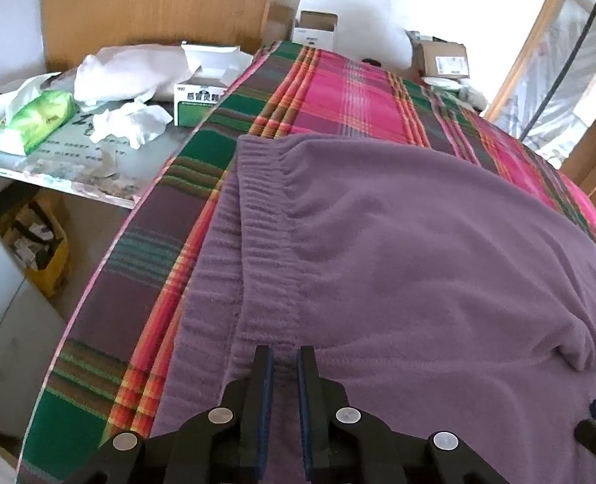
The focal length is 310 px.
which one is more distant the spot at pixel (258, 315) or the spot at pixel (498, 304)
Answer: spot at pixel (498, 304)
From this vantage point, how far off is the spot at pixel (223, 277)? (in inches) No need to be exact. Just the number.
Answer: 5
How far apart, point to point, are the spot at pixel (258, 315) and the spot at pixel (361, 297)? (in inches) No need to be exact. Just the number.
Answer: 2
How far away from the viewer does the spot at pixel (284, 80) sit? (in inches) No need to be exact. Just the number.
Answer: 13
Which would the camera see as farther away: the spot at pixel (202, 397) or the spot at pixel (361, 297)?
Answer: spot at pixel (361, 297)
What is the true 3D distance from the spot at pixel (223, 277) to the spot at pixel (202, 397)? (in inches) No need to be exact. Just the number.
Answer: 2
